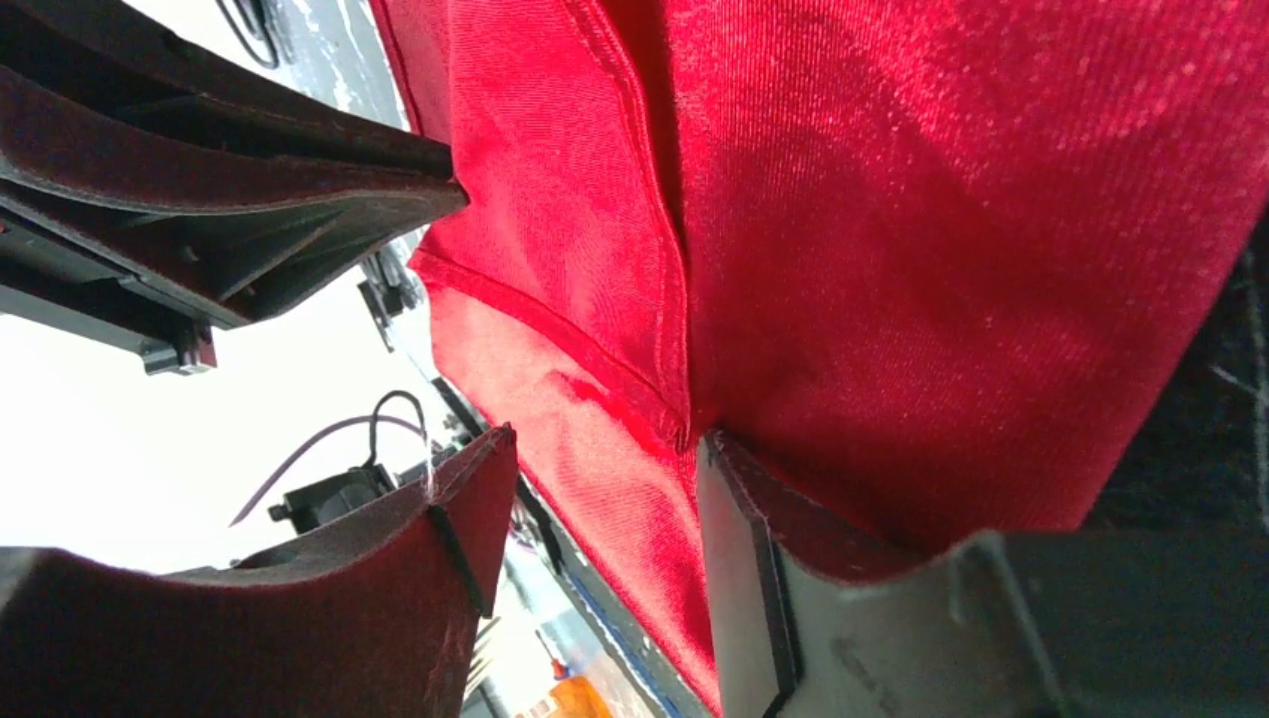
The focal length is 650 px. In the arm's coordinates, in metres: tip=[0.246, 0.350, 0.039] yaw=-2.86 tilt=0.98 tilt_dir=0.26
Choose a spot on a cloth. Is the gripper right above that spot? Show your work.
Cloth: at (852, 228)
Where the gripper would land: (657, 411)
Gap right in the picture ≈ 0.032 m
Gap up in the picture ≈ 0.071 m
Picture right, in the arm's axes = (cos(yaw), sin(yaw)) = (cos(-2.86), sin(-2.86)) = (-0.961, -0.278)
Picture up, in the arm's axes = (-sin(yaw), cos(yaw)) = (0.278, -0.961)
Move = gap right × picture right + gap up × picture up = 0.032 × (-0.961, -0.278) + 0.071 × (0.278, -0.961) = (-0.011, -0.077) m
Target = tip + move = (0.246, 0.350) + (-0.011, -0.077) = (0.235, 0.273) m
Distance to move = √((-0.011)² + (-0.077)²) = 0.078 m
Lined up (within 0.02 m)? 0.078 ≥ 0.02, so no
